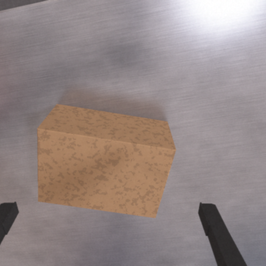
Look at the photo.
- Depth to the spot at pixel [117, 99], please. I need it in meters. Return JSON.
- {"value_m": 0.255}
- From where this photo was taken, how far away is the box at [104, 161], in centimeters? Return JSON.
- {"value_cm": 21.7}
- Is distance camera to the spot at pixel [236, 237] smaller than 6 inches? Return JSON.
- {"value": false}
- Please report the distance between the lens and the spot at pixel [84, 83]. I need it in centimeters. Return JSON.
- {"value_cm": 24.7}
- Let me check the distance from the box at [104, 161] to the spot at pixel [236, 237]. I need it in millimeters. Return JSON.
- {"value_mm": 253}
